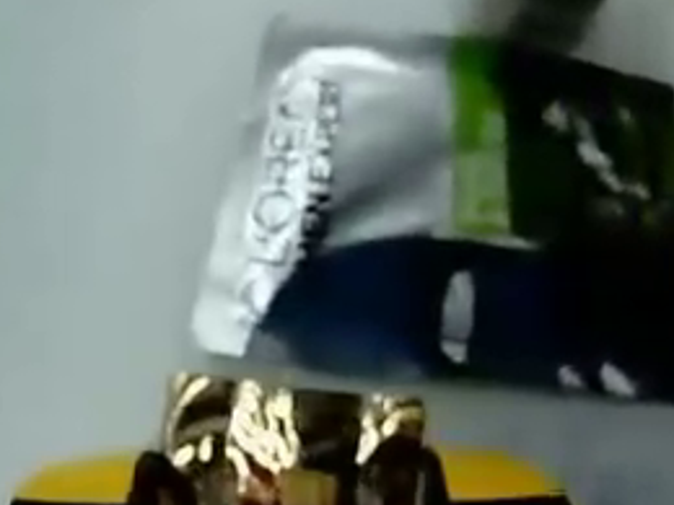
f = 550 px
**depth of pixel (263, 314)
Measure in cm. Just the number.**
13.6

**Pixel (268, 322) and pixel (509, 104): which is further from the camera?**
pixel (509, 104)

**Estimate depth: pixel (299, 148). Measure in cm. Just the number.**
15.5

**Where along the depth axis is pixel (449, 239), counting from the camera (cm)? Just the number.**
14.7

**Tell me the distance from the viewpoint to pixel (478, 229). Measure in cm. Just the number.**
14.9

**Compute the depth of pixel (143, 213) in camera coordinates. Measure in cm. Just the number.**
14.6

